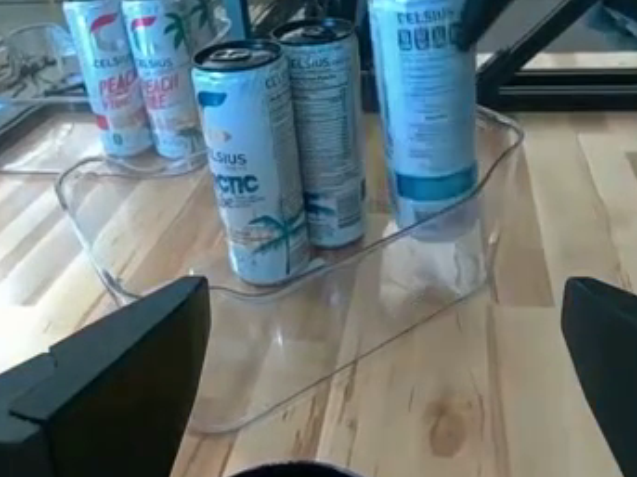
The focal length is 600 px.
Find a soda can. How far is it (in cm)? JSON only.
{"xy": [90, 2], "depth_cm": 53.1}
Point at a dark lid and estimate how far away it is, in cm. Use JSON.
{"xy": [234, 56], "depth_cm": 35.3}
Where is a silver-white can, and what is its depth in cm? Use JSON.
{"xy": [424, 67], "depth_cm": 32.3}
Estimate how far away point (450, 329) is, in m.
0.38
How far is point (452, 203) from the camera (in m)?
0.36
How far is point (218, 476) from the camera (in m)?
0.30
